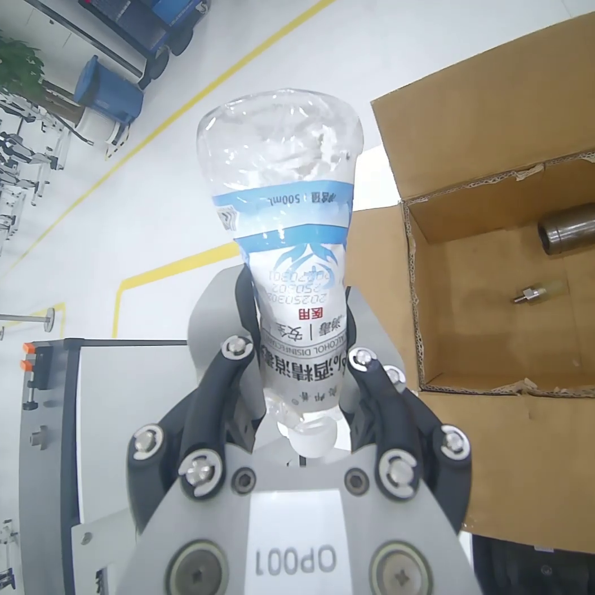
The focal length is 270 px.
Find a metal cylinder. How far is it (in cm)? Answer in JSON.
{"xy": [576, 227], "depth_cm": 32.0}
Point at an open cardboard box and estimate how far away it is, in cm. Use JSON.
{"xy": [527, 434], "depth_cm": 23.3}
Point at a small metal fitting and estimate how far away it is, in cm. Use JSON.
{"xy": [536, 293], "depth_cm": 35.6}
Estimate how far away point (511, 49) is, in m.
0.21
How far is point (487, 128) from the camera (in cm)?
25.9
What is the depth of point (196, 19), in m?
2.53
